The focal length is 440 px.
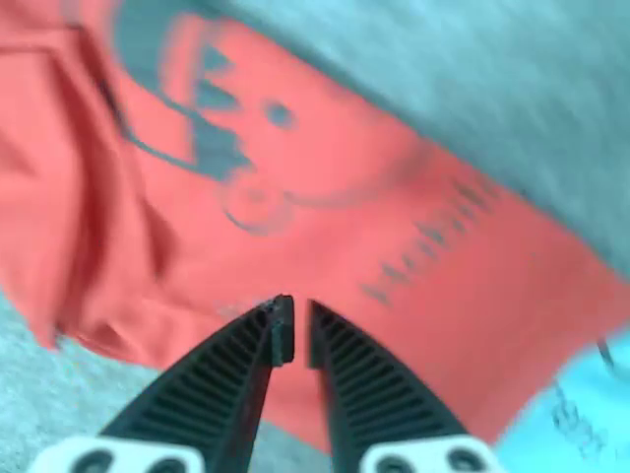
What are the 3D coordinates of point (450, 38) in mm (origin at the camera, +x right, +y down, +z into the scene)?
(45, -71, 159)

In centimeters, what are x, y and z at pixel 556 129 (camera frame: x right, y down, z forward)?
(8.9, -4.1, 17.1)

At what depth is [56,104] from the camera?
0.549 ft

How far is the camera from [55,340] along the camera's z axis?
0.697ft

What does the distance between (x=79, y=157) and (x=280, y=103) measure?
3.25 inches

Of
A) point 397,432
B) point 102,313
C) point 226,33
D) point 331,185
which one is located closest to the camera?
point 397,432

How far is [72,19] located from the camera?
0.513 ft

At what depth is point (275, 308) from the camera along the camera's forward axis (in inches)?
4.94

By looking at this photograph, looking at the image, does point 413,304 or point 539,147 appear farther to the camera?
point 413,304

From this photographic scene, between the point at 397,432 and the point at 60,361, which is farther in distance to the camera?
the point at 60,361

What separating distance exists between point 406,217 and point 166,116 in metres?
0.103

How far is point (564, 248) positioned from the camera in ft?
0.615

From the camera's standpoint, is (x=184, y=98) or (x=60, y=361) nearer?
(x=184, y=98)

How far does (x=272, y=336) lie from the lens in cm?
11.9

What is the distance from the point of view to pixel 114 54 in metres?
0.160

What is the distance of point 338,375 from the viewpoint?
0.100m

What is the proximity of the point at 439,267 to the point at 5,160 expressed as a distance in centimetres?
18.4

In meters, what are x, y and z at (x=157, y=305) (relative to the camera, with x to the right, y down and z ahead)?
(-0.077, 0.032, 0.205)

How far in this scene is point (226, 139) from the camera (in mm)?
173

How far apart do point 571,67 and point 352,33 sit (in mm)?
81

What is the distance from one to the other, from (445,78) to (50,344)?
0.700ft

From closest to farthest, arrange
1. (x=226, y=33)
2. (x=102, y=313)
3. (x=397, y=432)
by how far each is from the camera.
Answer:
(x=397, y=432)
(x=226, y=33)
(x=102, y=313)

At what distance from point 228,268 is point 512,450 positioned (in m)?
0.161
